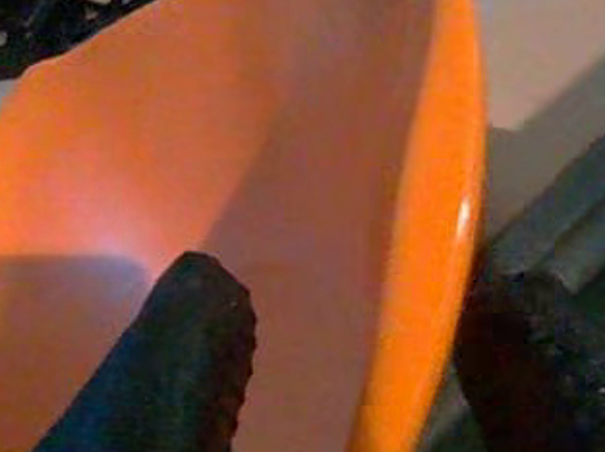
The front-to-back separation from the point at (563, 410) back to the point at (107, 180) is 6 inches.
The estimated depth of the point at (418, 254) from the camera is 3 inches.
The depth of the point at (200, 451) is 3 inches.
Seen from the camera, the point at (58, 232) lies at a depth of 9 inches.
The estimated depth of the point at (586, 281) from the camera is 9 inches.
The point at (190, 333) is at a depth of 3 inches.
